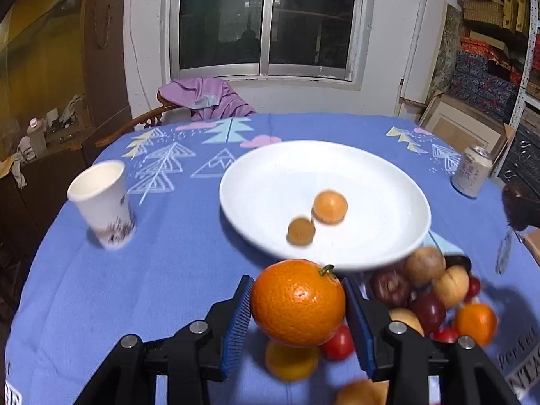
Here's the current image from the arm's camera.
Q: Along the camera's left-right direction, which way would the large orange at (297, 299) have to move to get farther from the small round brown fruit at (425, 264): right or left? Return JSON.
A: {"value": "left"}
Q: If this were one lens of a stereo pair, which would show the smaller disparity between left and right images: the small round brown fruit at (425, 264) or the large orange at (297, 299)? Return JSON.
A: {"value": "the small round brown fruit"}
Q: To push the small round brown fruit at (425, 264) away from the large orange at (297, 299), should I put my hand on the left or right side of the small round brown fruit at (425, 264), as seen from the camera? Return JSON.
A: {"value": "left"}
